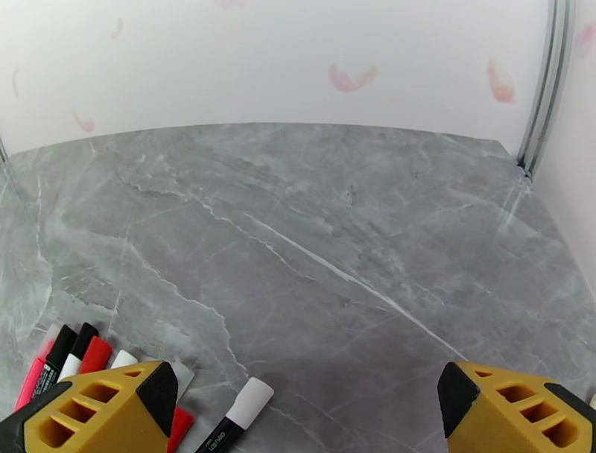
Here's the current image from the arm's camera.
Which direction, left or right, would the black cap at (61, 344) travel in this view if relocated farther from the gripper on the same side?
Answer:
left
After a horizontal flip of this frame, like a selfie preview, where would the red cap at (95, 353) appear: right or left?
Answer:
right
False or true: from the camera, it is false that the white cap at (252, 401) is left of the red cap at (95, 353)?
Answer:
true
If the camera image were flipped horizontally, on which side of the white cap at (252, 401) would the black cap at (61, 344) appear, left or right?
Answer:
right
